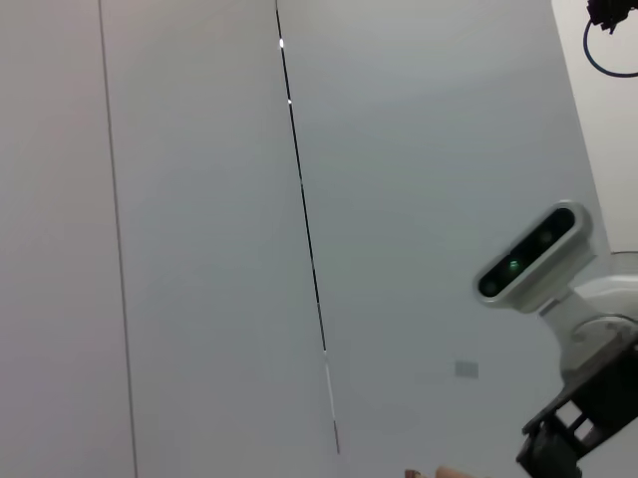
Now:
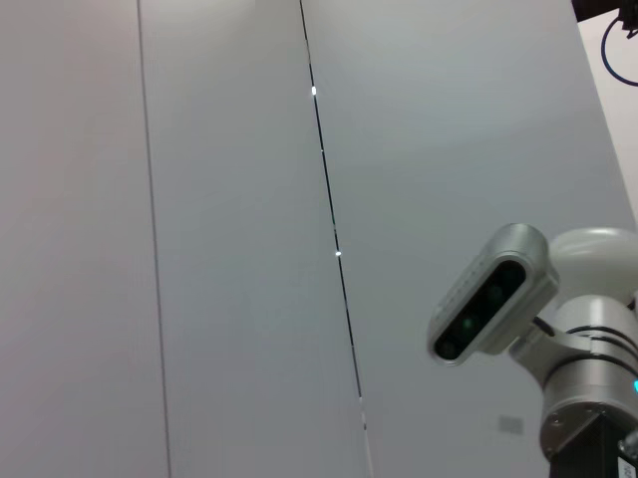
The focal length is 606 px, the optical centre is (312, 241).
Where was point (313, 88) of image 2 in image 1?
[281, 40]
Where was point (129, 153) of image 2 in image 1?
[88, 101]
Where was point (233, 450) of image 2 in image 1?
[197, 394]
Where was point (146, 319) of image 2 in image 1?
[108, 267]
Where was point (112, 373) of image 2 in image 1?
[74, 319]
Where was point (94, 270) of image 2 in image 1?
[54, 217]
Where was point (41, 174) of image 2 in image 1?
out of view
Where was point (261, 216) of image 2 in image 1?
[226, 168]
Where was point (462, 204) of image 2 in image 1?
[425, 159]
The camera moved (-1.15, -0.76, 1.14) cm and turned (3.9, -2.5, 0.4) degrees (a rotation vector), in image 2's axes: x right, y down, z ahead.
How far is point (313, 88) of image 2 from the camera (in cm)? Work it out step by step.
Match in image 1: (281, 40)
Lens distortion: small
Corrected for the turn = (281, 40) rotated by (-3.9, 2.5, -0.4) degrees = (307, 85)
Shift in x = 307 - 313 = -6 px, too small to triangulate
Depth by eye ≈ 99.2 cm
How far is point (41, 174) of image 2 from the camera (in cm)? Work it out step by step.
Match in image 1: out of view, so can't triangulate
Depth by eye ≈ 46.8 cm
